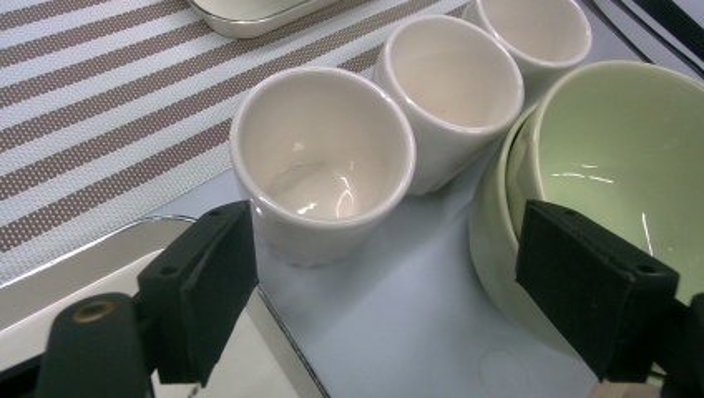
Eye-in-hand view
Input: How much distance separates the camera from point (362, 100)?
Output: 13.9 cm
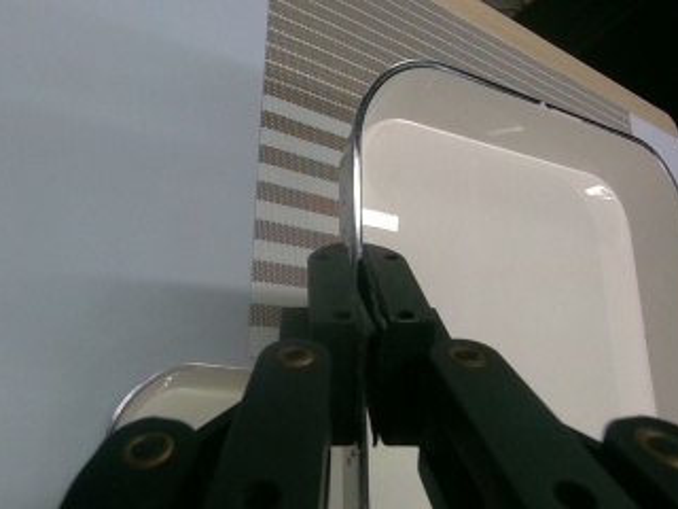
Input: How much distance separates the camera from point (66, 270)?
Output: 18.4 cm
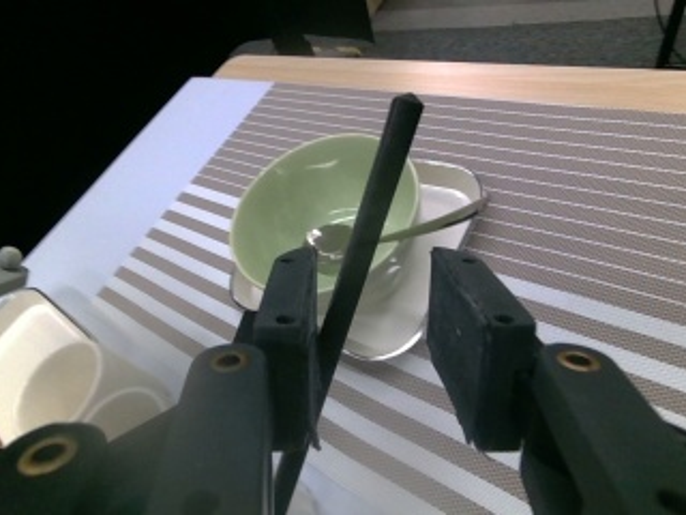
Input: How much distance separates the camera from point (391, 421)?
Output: 26.1 cm
